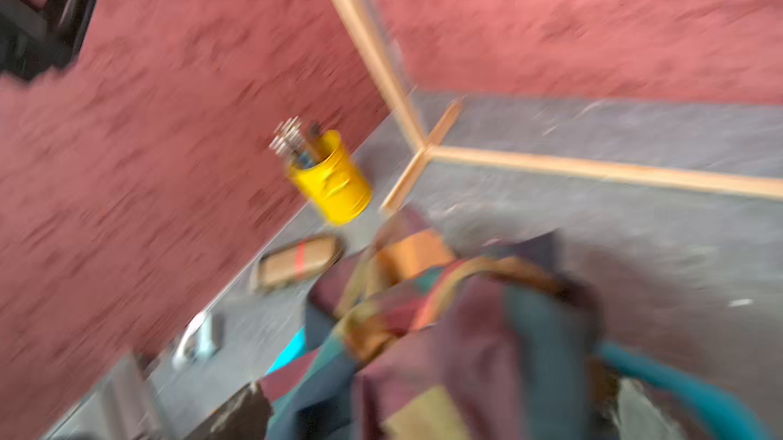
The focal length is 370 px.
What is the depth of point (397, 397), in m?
0.206
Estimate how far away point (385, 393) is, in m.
0.209
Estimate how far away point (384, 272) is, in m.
0.337
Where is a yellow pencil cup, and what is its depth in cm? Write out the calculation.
Position in the image: (331, 183)
Edge pixels: (311, 200), (353, 164)
Apparent span = sqrt((353 - 311)**2 + (200 - 164)**2) = 55 px
Physical span ~ 8.8 cm
Distance = focal length * physical span / apparent span = 370 * 8.8 / 55 = 59.2 cm
